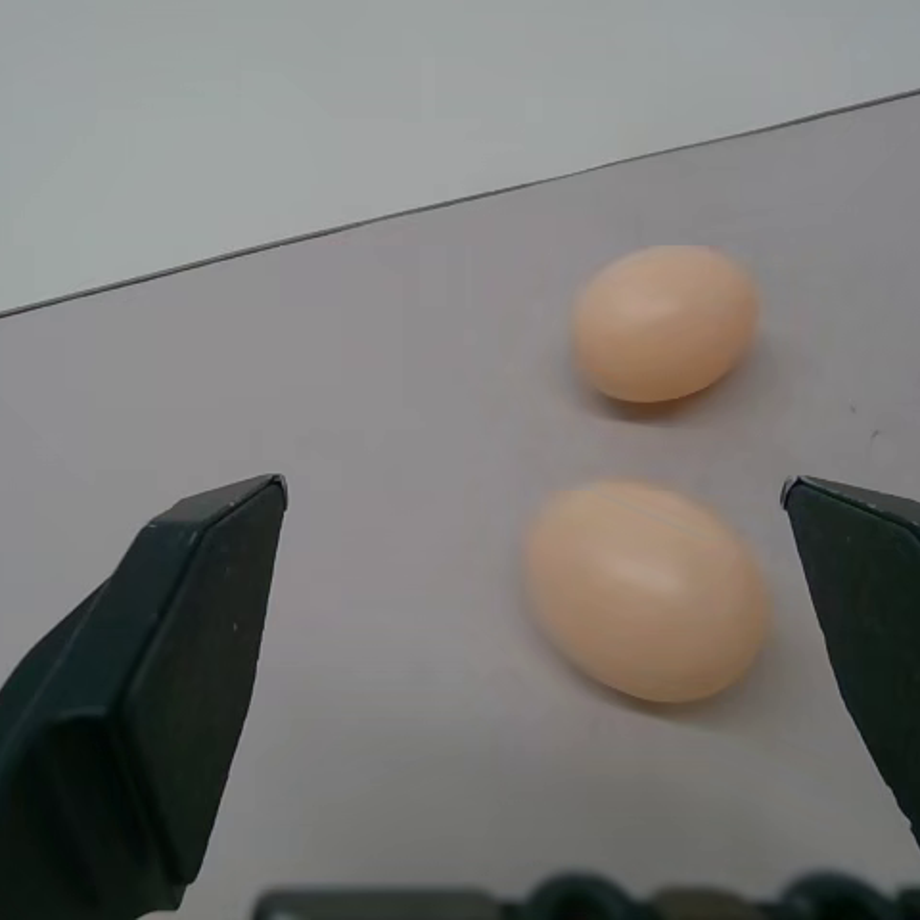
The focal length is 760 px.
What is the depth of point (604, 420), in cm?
19.8
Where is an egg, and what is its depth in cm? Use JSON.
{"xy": [644, 585], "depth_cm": 13.4}
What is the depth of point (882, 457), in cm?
17.9
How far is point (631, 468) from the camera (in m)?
0.187
